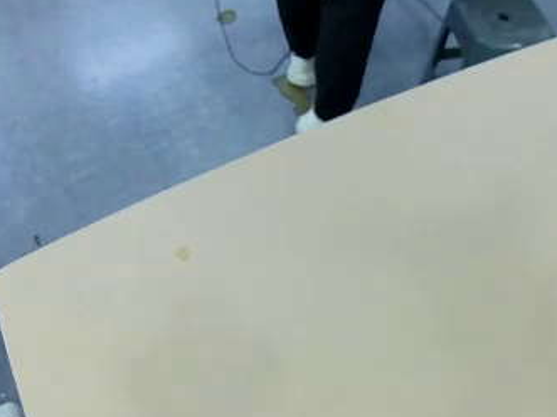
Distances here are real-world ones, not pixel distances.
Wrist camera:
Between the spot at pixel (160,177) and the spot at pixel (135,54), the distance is 0.6m.
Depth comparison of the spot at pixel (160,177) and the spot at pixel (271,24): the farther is the spot at pixel (271,24).
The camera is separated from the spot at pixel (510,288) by 0.7m.
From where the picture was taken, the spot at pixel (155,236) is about 0.8m away.
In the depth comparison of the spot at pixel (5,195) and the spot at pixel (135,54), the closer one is the spot at pixel (5,195).
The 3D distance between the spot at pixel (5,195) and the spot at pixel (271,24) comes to 1.2m.
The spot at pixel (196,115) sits 2.1m from the camera.
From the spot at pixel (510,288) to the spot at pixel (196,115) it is 1.5m.
